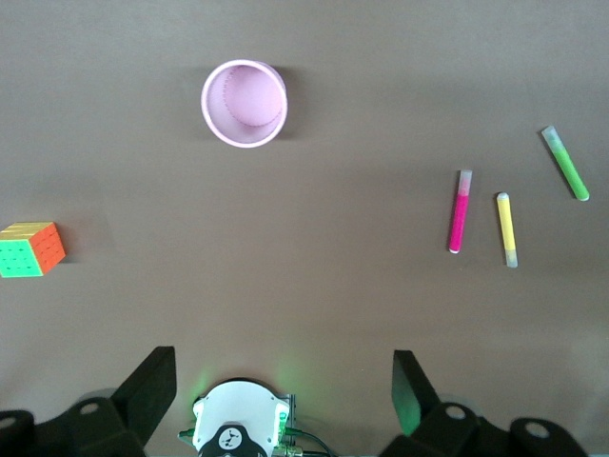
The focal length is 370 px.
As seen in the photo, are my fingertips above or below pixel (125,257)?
In the photo, the fingertips are below pixel (125,257).

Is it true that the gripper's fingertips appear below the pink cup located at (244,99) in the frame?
Yes.

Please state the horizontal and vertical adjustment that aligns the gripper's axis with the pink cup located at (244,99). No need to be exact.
I'd say 71 mm to the left and 205 mm up.

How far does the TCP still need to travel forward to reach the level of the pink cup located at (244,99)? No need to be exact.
Close to 328 mm.

